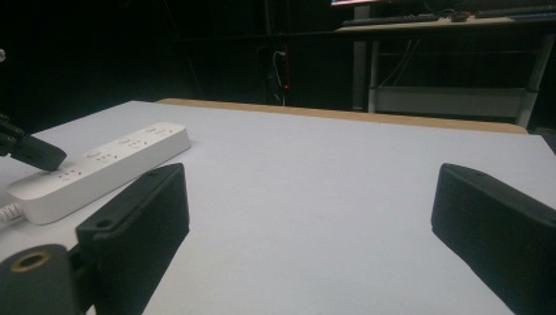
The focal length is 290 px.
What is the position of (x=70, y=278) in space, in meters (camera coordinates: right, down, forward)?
(-0.034, 0.020, 0.047)

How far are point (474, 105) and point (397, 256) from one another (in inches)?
69.47

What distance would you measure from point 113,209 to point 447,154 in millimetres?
381

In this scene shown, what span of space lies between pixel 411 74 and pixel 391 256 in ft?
6.937

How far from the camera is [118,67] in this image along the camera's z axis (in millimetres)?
1270

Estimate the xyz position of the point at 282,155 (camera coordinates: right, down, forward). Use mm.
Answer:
(7, -2, 381)

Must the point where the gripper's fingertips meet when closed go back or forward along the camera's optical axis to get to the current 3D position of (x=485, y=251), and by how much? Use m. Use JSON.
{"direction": "back", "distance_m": 0.037}

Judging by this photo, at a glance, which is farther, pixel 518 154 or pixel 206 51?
pixel 206 51

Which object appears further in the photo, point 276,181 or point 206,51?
point 206,51

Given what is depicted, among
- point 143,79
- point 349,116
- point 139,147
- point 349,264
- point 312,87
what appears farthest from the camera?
point 312,87

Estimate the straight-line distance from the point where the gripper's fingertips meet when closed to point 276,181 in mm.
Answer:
211

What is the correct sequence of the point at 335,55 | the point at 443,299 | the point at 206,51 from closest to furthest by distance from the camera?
the point at 443,299
the point at 206,51
the point at 335,55

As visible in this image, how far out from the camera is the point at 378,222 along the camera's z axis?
248 mm

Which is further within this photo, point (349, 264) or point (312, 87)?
point (312, 87)

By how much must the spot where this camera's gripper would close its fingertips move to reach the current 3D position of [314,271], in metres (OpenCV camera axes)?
(0.018, 0.076, 0.093)

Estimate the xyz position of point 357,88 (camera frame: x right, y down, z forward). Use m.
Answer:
(0.563, -0.485, 2.011)

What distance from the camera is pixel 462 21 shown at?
3.840 ft

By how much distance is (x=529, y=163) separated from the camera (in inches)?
12.48

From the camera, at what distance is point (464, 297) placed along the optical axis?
0.178m

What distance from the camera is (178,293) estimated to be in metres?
0.196

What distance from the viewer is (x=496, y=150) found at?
35.2 centimetres

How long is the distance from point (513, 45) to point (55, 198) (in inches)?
88.84

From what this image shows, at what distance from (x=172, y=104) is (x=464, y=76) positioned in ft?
6.296

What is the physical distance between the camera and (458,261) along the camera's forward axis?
0.203m

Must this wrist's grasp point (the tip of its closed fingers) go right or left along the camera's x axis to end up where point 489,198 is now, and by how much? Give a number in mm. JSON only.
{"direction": "right", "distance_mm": 46}

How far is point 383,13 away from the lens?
1607mm

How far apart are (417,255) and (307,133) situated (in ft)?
0.870
